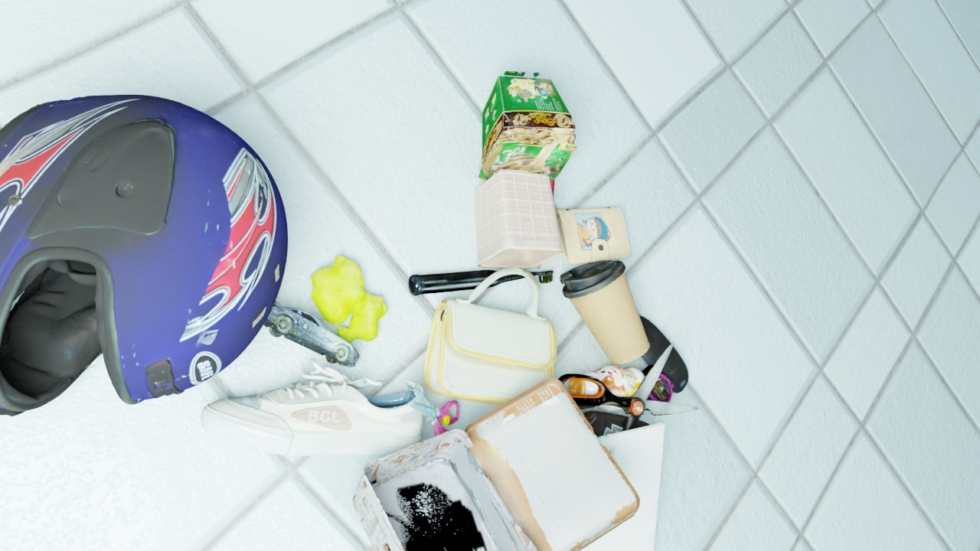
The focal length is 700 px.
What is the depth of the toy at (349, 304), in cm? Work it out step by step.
Edges: (323, 267), (374, 338)
Physical size ≈ 10.3 cm
Apparent size = √((374 − 323)² + (338 − 267)²) = 87 px
Distance = focal length × physical size / apparent size = 700 × 10.3 / 87 = 82.9 cm
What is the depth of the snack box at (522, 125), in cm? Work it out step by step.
Edges: (535, 73), (535, 173)
Physical size ≈ 13.5 cm
Apparent size = 173 − 73 = 100 px
Distance = focal length × physical size / apparent size = 700 × 13.5 / 100 = 94.5 cm
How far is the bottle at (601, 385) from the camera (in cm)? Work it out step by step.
Edges: (559, 379), (639, 386)
Physical size ≈ 11.0 cm
Apparent size = √((639 − 559)² + (386 − 379)²) = 80 px
Distance = focal length × physical size / apparent size = 700 × 11.0 / 80 = 96.2 cm
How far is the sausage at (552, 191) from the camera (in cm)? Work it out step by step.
Edges: (551, 178), (539, 265)
Physical size ≈ 12.4 cm
Apparent size = √((551 − 539)² + (265 − 178)²) = 88 px
Distance = focal length × physical size / apparent size = 700 × 12.4 / 88 = 98.6 cm
